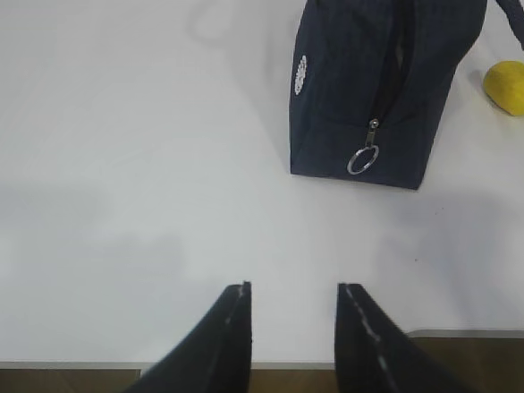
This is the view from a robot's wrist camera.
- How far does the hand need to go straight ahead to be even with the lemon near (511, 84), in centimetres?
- 30.4 cm.
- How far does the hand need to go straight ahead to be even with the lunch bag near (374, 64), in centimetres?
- 15.3 cm.
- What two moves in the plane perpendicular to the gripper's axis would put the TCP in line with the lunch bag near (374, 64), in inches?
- Right by 1.7 in and up by 2.3 in.
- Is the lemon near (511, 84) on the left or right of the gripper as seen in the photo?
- Right.
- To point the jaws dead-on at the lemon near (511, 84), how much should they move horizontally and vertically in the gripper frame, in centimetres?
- Right by 19.4 cm and up by 3.0 cm.
